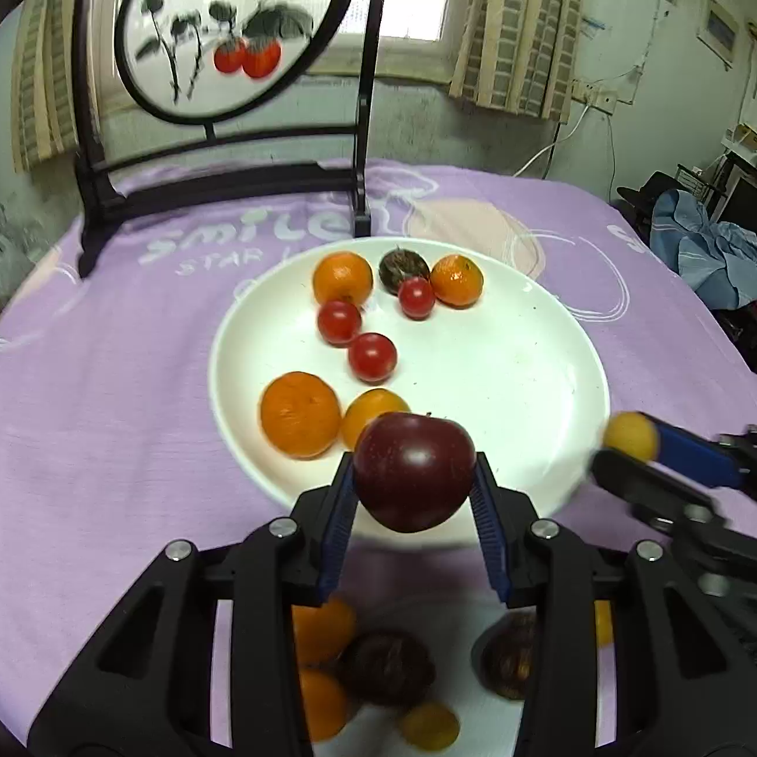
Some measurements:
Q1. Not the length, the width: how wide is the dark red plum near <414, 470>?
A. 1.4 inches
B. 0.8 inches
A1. A

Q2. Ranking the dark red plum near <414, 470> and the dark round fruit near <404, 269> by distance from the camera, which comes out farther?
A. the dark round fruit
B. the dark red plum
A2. A

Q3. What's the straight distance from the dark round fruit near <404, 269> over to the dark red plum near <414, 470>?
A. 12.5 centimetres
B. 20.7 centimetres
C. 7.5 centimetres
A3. B

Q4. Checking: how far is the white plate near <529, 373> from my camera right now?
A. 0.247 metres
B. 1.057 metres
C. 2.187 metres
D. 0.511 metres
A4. A

